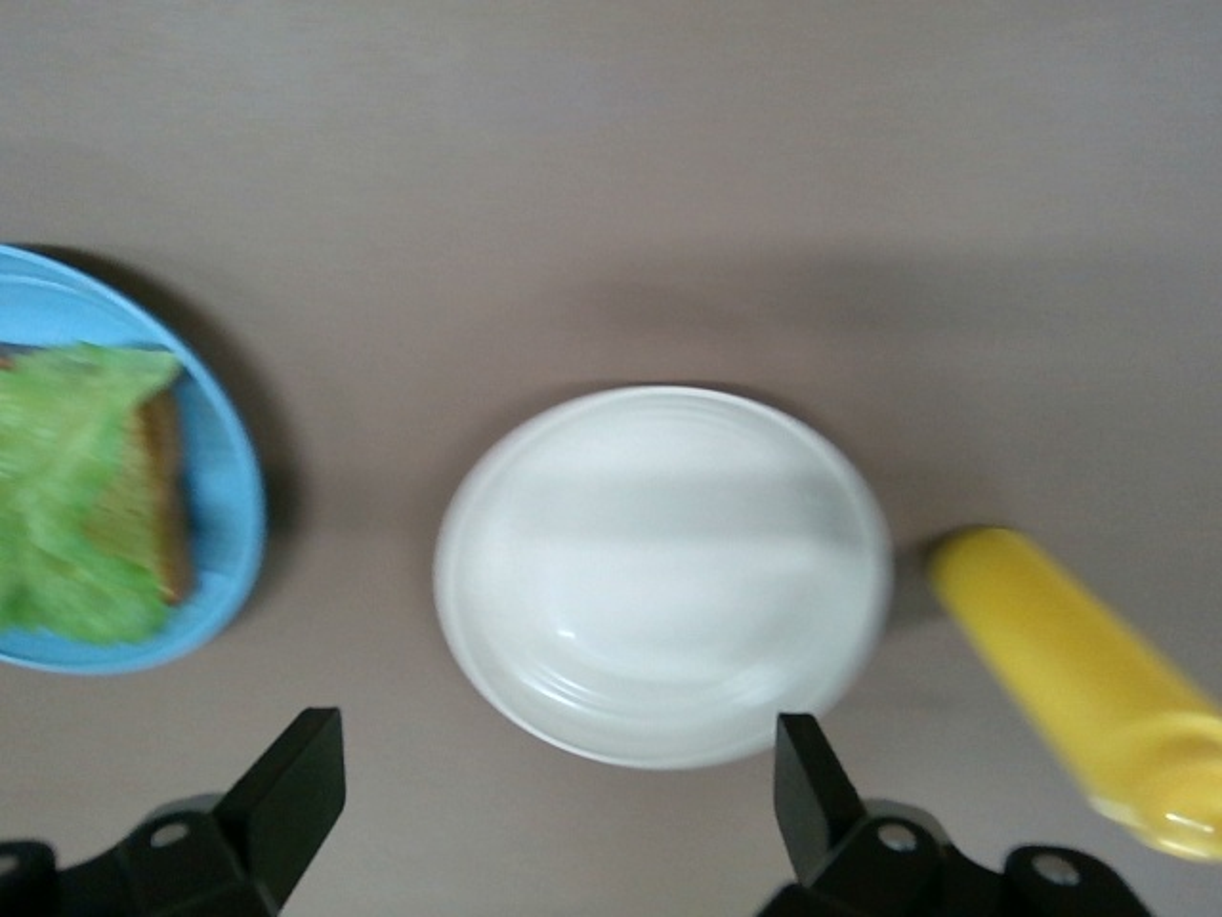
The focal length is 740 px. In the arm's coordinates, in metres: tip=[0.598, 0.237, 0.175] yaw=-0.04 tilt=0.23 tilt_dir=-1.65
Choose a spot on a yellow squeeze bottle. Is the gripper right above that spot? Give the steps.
Yellow squeeze bottle: pixel (1131, 726)
Spot straight below the gripper: (589, 470)
Gap right in the picture ≈ 0.177 m
Gap up in the picture ≈ -0.053 m
Picture right, in the arm's axes = (cos(yaw), sin(yaw)) = (cos(-0.04), sin(-0.04)) = (0.999, -0.040)
Picture up, in the arm's axes = (-sin(yaw), cos(yaw)) = (0.040, 0.999)
Move = gap right × picture right + gap up × picture up = 0.177 × (0.999, -0.040) + (-0.053) × (0.040, 0.999) = (0.175, -0.060) m
New position = tip + move = (0.598, 0.237) + (0.175, -0.060) = (0.773, 0.177) m
Distance to move = √(0.175² + (-0.060)²) = 0.185 m
Lined up (within 0.02 m)? 0.185 ≥ 0.02, so no
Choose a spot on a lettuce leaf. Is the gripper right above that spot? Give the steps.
Lettuce leaf: pixel (69, 400)
Spot straight below the gripper: (589, 470)
Gap right in the picture ≈ -0.202 m
Gap up in the picture ≈ 0.039 m
Picture right, in the arm's axes = (cos(yaw), sin(yaw)) = (cos(-0.04), sin(-0.04)) = (0.999, -0.040)
Picture up, in the arm's axes = (-sin(yaw), cos(yaw)) = (0.040, 0.999)
Move = gap right × picture right + gap up × picture up = -0.202 × (0.999, -0.040) + 0.039 × (0.040, 0.999) = (-0.200, 0.047) m
New position = tip + move = (0.598, 0.237) + (-0.200, 0.047) = (0.398, 0.284) m
Distance to move = √((-0.200)² + 0.047²) = 0.205 m
Lined up (within 0.02 m)? 0.205 ≥ 0.02, so no
